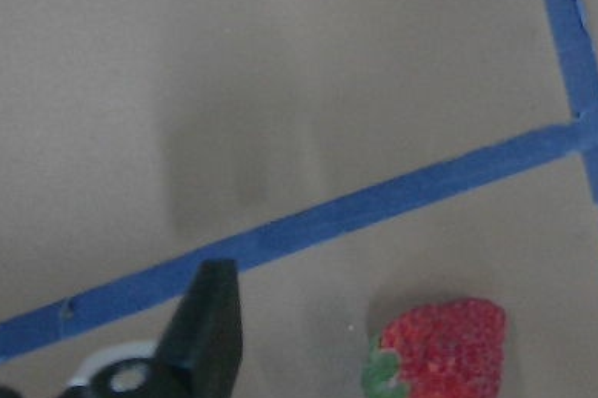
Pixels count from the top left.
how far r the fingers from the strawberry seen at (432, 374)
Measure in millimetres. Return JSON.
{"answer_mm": 22}
